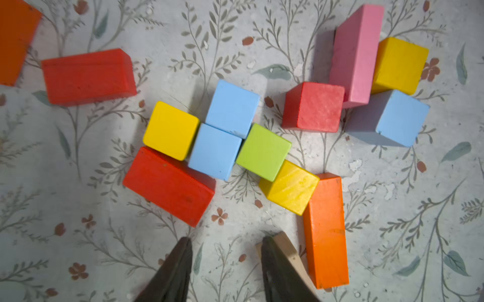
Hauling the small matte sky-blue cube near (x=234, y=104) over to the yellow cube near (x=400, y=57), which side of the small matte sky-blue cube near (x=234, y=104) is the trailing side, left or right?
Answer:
left
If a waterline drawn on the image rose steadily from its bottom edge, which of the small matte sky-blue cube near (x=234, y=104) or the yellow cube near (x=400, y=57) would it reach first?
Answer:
the small matte sky-blue cube
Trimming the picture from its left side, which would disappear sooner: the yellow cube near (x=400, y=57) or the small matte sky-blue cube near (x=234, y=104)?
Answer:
the small matte sky-blue cube
